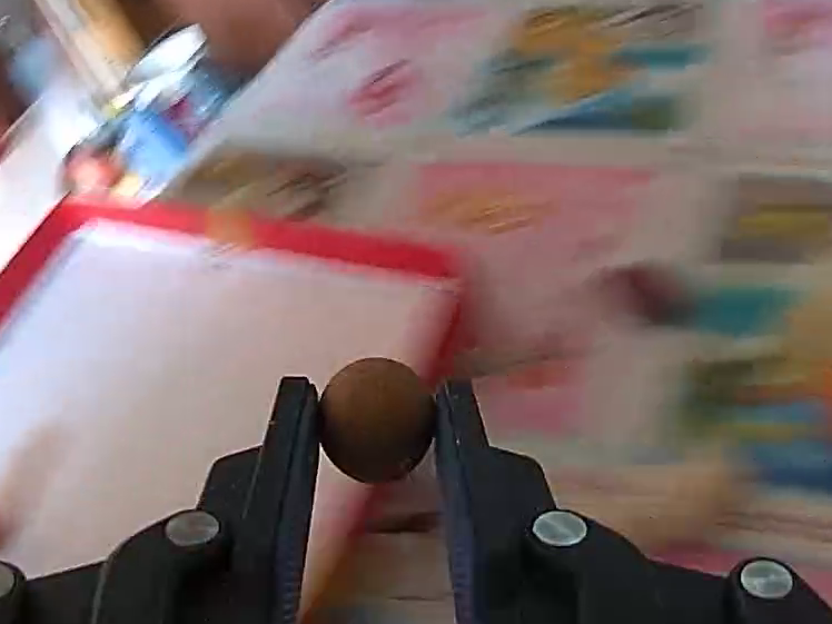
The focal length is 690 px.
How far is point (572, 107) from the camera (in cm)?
32.2
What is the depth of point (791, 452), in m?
0.166
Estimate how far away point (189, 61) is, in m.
1.804
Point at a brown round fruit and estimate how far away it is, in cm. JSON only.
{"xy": [379, 419], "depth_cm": 11.0}
